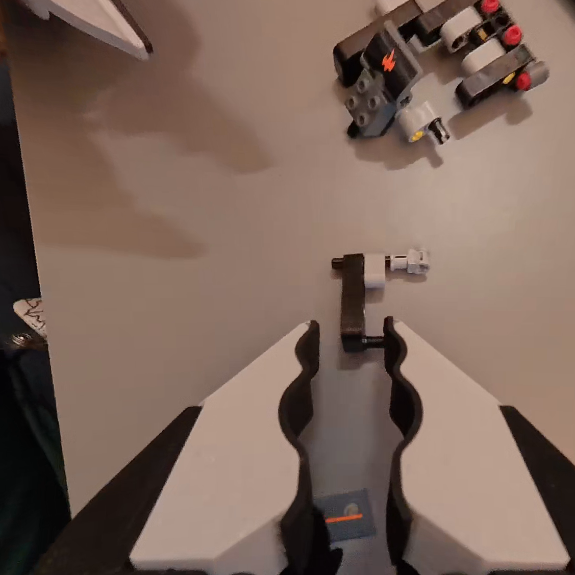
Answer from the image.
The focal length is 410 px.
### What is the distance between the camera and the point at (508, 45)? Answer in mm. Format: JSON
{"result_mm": 167}

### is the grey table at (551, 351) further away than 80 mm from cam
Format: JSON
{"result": true}

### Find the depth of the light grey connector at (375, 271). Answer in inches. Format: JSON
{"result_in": 6.4}

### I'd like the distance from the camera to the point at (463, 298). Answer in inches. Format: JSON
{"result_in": 6.2}

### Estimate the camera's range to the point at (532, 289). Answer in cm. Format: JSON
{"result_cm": 15.2}

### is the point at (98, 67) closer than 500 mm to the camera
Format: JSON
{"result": true}

